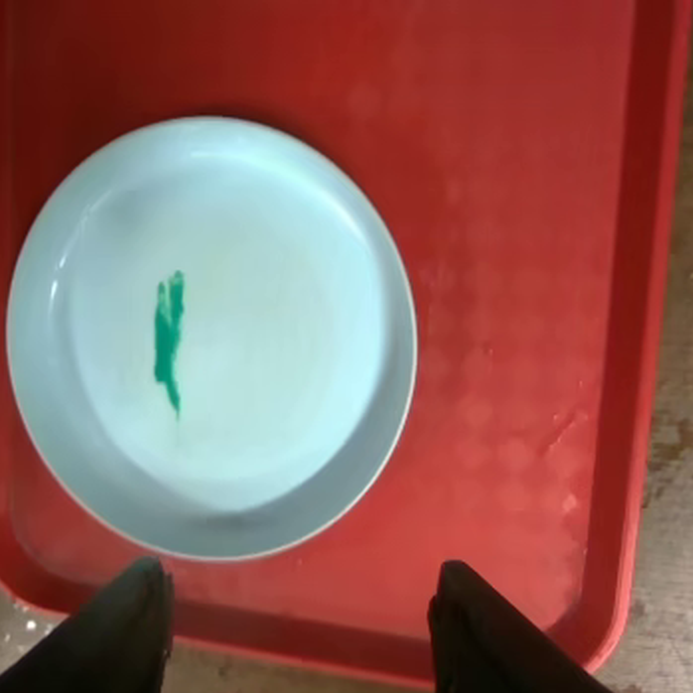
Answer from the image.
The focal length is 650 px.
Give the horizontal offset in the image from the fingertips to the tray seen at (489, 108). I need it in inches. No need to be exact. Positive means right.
3
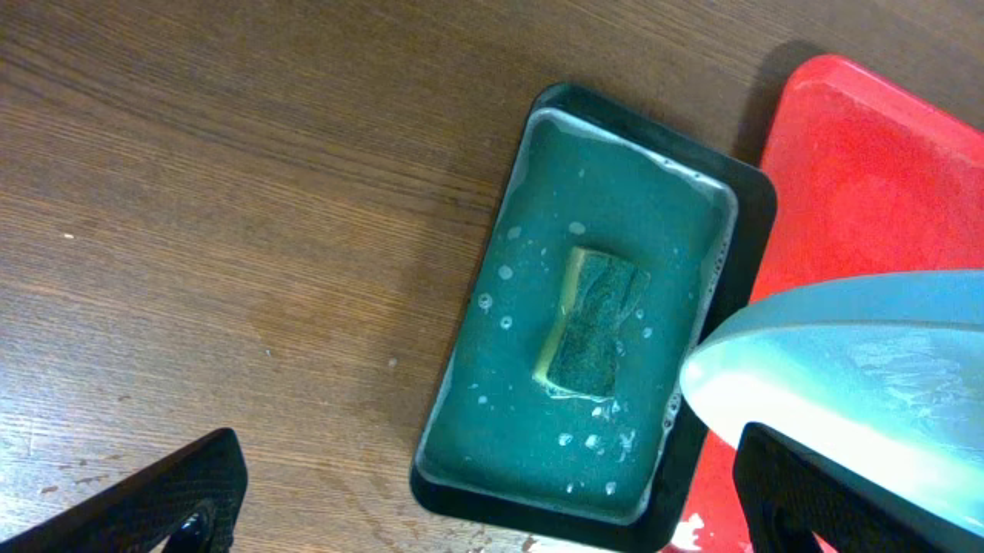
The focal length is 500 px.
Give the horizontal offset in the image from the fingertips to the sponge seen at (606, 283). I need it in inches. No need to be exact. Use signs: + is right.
3
